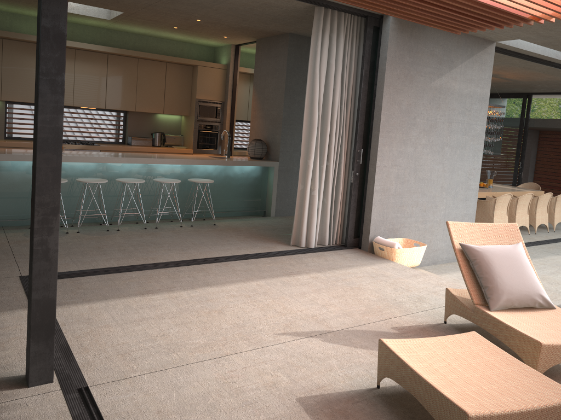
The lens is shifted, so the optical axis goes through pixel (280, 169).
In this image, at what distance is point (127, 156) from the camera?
6.66 meters

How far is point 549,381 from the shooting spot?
252 cm

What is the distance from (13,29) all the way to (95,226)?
392 cm

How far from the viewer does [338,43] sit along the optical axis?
19.5 feet

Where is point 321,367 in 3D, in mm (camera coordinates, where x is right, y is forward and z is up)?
(259, 3067, -1255)

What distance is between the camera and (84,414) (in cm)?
236

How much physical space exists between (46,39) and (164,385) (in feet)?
6.41

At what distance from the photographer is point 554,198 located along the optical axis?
10.2 metres

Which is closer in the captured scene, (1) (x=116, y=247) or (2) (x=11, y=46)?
(1) (x=116, y=247)

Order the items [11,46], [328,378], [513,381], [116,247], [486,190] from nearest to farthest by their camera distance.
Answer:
1. [513,381]
2. [328,378]
3. [116,247]
4. [11,46]
5. [486,190]

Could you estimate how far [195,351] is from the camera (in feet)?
10.3

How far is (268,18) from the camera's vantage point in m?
6.71

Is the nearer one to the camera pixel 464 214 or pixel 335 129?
pixel 335 129

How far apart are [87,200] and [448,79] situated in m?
5.10

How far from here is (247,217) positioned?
7.66 metres

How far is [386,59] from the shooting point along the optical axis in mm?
5905

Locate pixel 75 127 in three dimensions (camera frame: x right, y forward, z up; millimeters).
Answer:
(-3673, 8668, 759)

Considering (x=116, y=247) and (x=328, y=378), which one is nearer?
(x=328, y=378)

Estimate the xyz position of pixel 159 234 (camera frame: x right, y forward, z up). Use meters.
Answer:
(-1.52, 6.10, -0.82)

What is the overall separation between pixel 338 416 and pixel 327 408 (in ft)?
0.29

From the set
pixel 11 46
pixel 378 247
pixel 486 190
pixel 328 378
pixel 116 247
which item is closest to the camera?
pixel 328 378

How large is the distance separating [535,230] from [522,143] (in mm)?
4803

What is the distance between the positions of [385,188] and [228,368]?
3.73 meters
